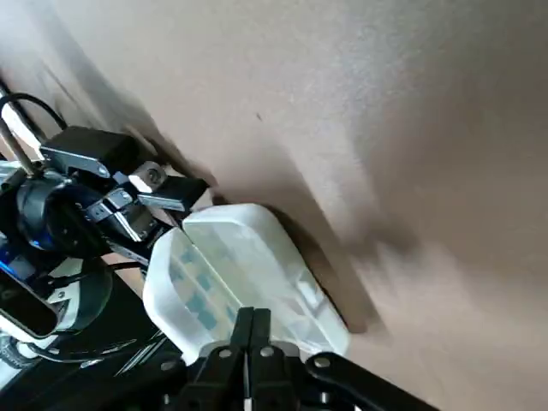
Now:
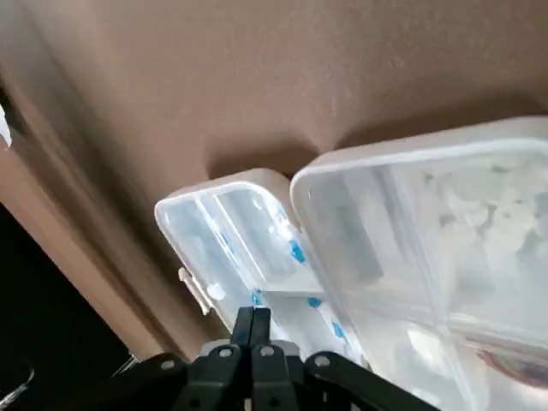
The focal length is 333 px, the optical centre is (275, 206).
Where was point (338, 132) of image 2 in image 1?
[208, 194]
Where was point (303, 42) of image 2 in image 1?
[181, 156]
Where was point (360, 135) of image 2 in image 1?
[215, 197]
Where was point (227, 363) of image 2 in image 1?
on the gripper
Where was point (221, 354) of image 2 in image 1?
on the gripper
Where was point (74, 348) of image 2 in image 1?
[115, 318]
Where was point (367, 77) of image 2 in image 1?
[207, 175]
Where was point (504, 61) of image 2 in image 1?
[242, 181]
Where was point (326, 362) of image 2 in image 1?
on the gripper
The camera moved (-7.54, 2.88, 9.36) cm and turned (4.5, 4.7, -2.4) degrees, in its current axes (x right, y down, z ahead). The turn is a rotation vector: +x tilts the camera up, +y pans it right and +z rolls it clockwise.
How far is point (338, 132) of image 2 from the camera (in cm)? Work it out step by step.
Same point in image 1: (208, 194)
Lens distortion: small
Corrected for the turn = (208, 194) rotated by (-4.5, -4.7, 2.4) degrees = (179, 217)
Shift in x = 179 - 338 = -159 px
Pixels from centre = 179 - 275 = -96 px
Depth = (focal length * move right - pixels from centre * move ahead) / shift = (333 * (-7.54) - (-96) * 9.36) / (-159) = (-2510.82 - (-898.56)) / (-159) = -1612.26 / (-159) = 10.1 cm
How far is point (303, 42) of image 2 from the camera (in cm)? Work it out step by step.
Same point in image 1: (181, 156)
Lens distortion: small
Corrected for the turn = (181, 156) rotated by (-4.5, -4.7, 2.4) degrees = (153, 177)
Shift in x = 153 - 303 = -150 px
Pixels from centre = 153 - 275 = -122 px
Depth = (focal length * move right - pixels from centre * move ahead) / shift = (333 * (-7.54) - (-122) * 9.36) / (-150) = (-2510.82 - (-1141.92)) / (-150) = -1368.9 / (-150) = 9.1 cm
